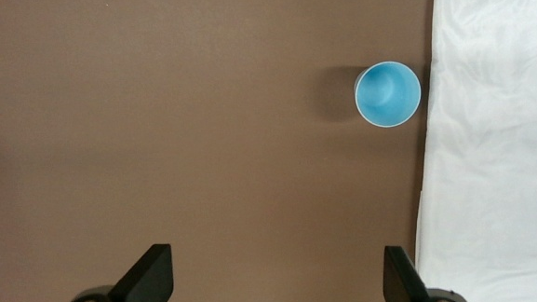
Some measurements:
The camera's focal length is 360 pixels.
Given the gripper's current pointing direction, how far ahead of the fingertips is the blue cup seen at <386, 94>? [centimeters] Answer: About 34.1 cm
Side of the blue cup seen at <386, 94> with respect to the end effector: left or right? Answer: Right
